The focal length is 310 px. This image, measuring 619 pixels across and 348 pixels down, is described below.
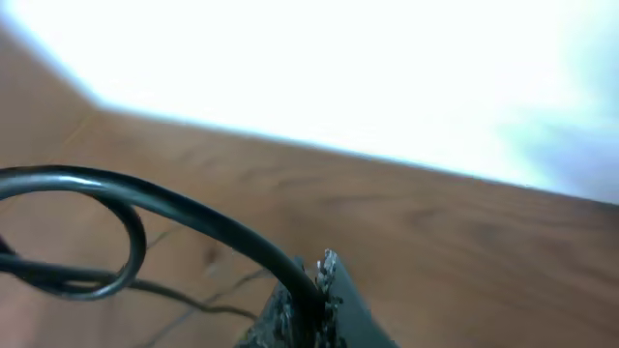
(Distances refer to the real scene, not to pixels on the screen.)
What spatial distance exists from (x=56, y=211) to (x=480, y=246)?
3.189ft

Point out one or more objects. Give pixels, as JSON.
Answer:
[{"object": "black cable", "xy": [185, 212]}]

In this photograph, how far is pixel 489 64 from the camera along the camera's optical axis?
301 mm

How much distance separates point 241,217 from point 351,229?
0.213m

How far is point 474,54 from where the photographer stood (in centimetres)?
30.0

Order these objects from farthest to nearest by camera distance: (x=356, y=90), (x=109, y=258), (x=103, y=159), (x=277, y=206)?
(x=103, y=159), (x=109, y=258), (x=277, y=206), (x=356, y=90)

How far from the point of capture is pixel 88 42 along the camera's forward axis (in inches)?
24.78

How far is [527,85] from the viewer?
0.993 feet

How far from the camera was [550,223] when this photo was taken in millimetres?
399

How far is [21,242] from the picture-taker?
0.794 meters

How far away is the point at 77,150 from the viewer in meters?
0.956

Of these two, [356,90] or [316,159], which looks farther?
[316,159]

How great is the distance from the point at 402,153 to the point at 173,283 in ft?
1.488

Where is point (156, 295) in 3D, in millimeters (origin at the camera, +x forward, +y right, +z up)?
(555, -267, -219)

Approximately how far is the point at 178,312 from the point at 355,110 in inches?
17.11

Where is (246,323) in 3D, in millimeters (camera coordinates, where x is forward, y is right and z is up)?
(469, -91, -227)

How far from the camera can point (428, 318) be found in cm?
38.9

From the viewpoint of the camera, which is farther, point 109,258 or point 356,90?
point 109,258
